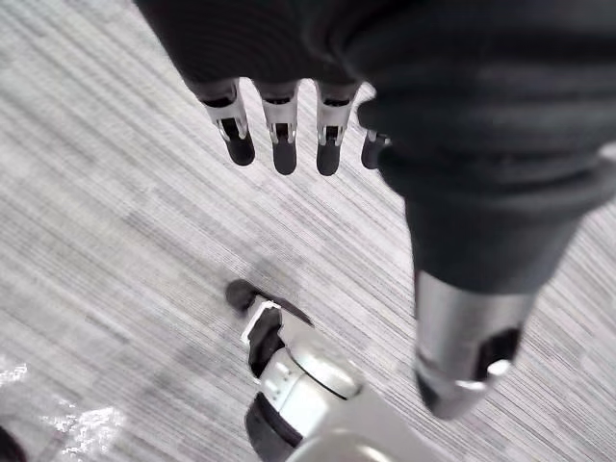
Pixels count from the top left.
Compared with the spot at (96, 215), is the spot at (261, 320) closer to the camera?
yes
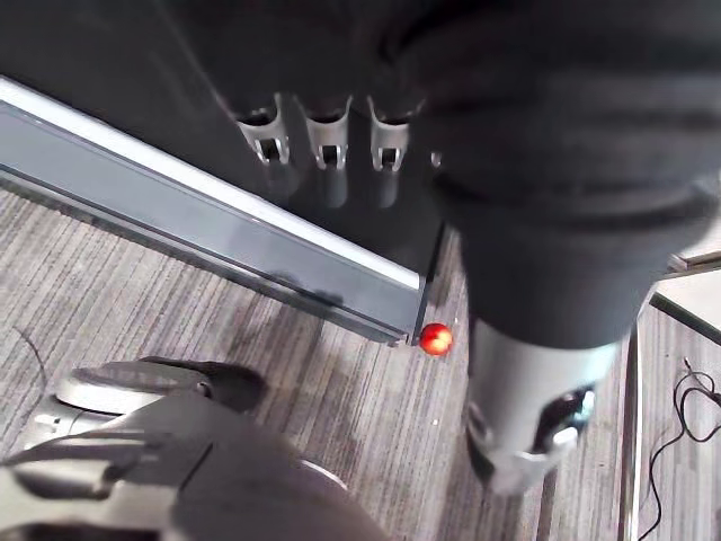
Compared with the spot at (444, 258), is the spot at (51, 298) closer to the camera?
yes
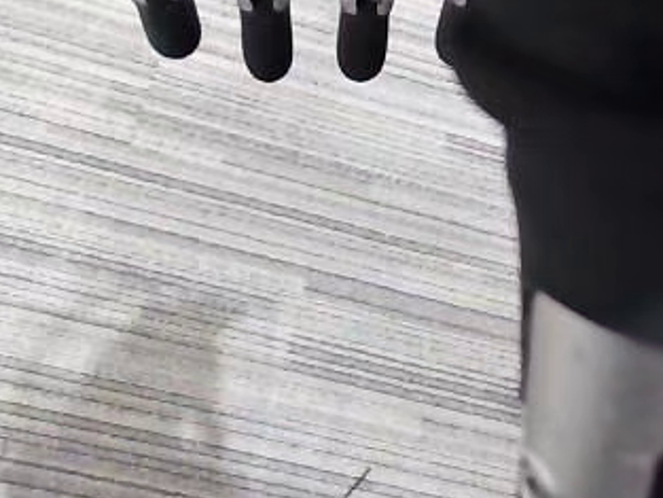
Compared with the spot at (596, 384), is the spot at (378, 43) closer to the camera?
no
